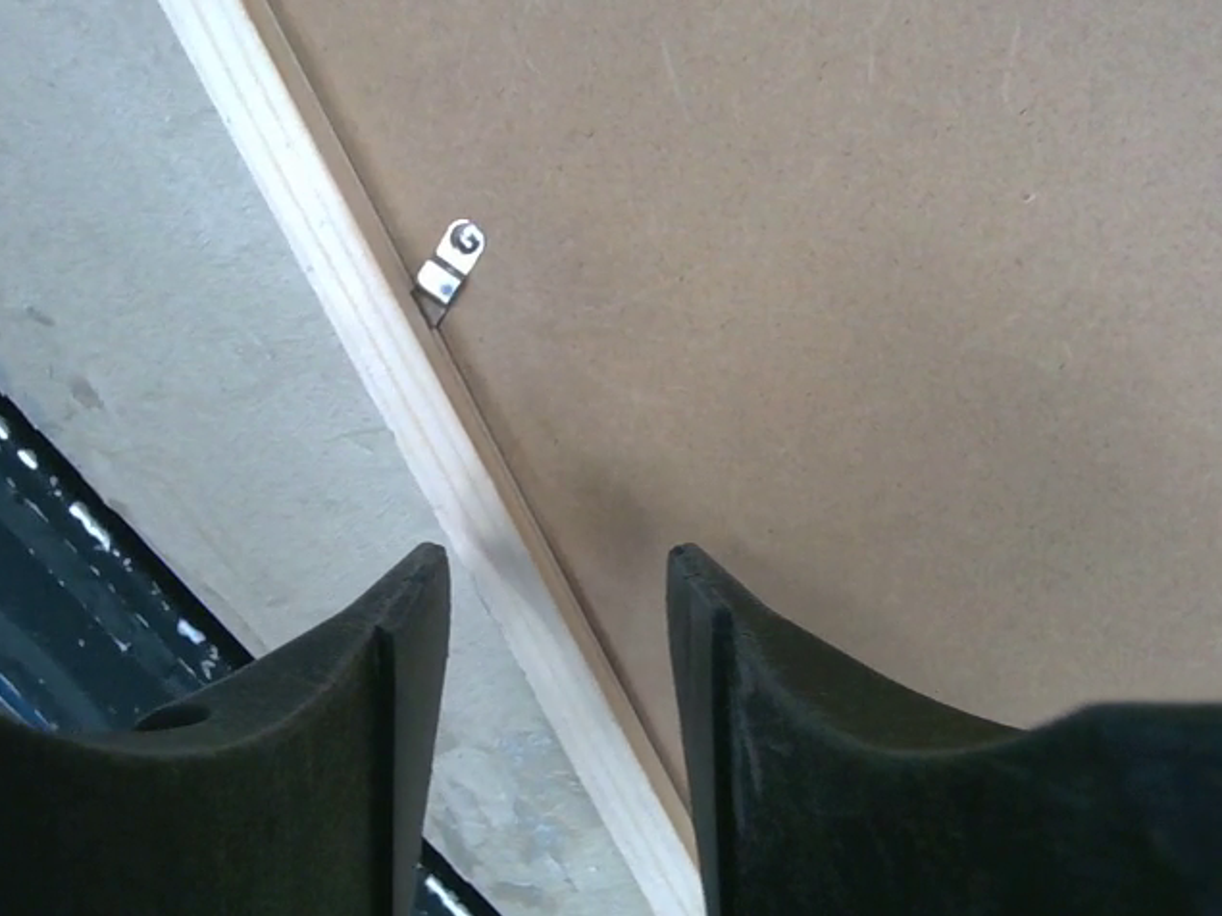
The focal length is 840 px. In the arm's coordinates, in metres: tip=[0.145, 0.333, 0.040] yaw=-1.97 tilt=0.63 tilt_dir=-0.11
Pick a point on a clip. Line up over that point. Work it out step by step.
Clip: at (449, 260)
Going straight down, the gripper lands at: (580, 519)
Error right in the image ≈ -0.025 m
Error up in the image ≈ 0.051 m
Image right, in the arm's axes = (cos(yaw), sin(yaw)) = (cos(-1.97), sin(-1.97)) = (-0.389, -0.921)
Image up, in the arm's axes = (-sin(yaw), cos(yaw)) = (0.921, -0.389)
Move = error right × image right + error up × image up = -0.025 × (-0.389, -0.921) + 0.051 × (0.921, -0.389) = (0.057, 0.003) m
Target = tip + move = (0.145, 0.333) + (0.057, 0.003) = (0.202, 0.336) m
Distance to move = √(0.057² + 0.003²) = 0.057 m
Already lined up (within 0.02 m)? 0.057 ≥ 0.02, so no
